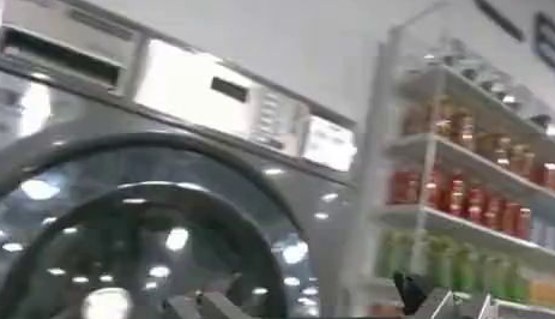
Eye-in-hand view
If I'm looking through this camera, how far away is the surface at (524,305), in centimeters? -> ~204.6 cm.
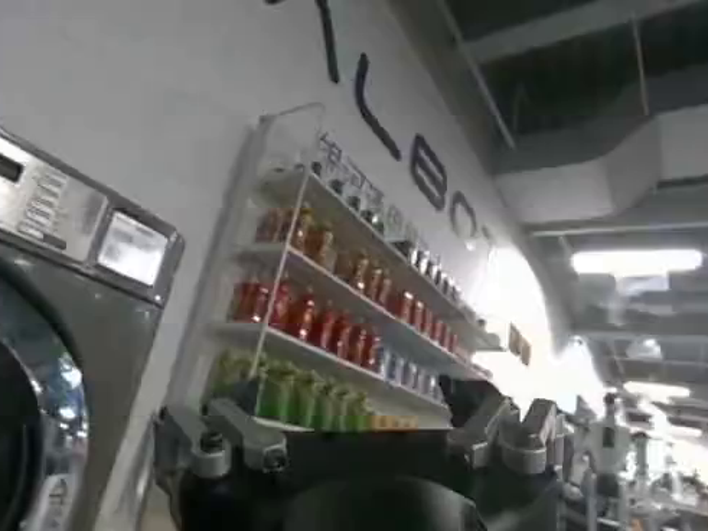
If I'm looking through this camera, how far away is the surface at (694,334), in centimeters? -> ~664.0 cm.
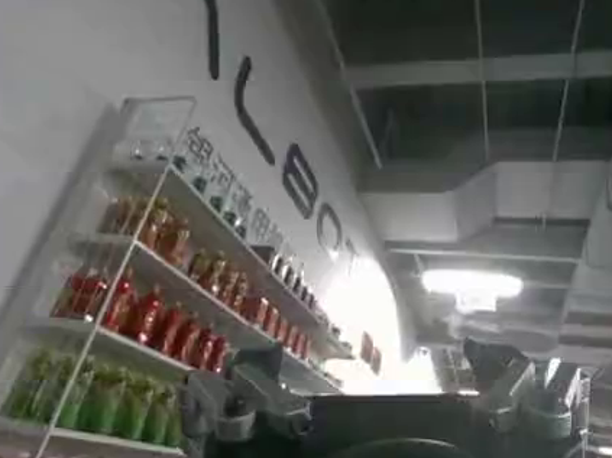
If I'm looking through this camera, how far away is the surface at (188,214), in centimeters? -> ~217.2 cm.
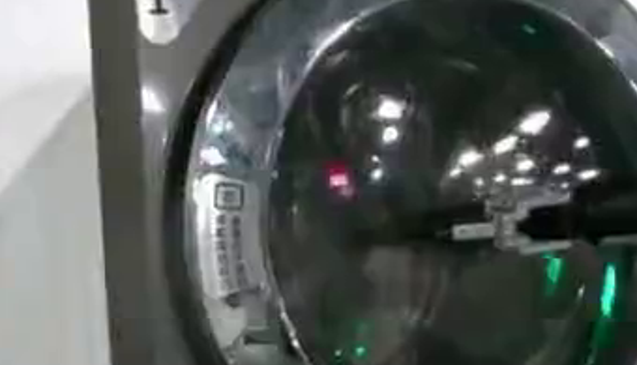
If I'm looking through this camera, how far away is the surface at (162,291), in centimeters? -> ~54.9 cm.
